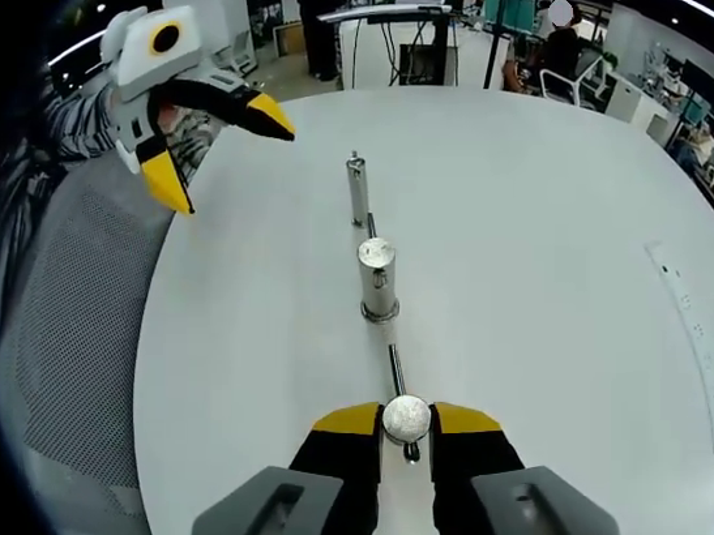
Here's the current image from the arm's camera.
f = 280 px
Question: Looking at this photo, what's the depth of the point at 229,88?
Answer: It's about 16.6 cm away.

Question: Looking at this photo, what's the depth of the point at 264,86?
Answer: It's about 271.5 cm away.

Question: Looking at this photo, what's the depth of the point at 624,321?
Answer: It's about 15.4 cm away.

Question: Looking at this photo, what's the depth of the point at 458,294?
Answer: It's about 19.2 cm away.

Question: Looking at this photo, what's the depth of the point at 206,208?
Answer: It's about 28.5 cm away.

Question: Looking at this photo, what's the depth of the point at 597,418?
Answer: It's about 11.8 cm away.

